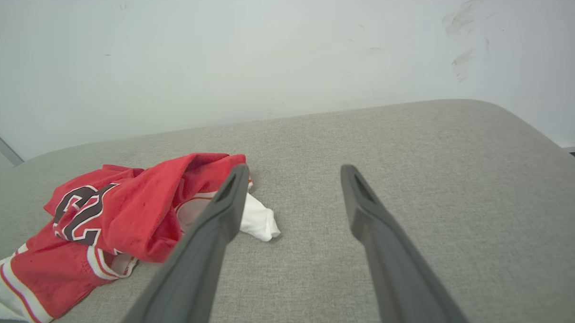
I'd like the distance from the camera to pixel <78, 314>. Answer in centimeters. Approximately 21.8 centimeters
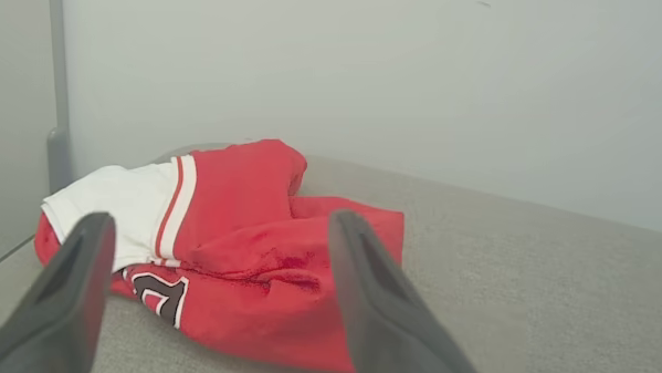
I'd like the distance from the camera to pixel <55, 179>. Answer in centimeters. Approximately 87.6 centimeters
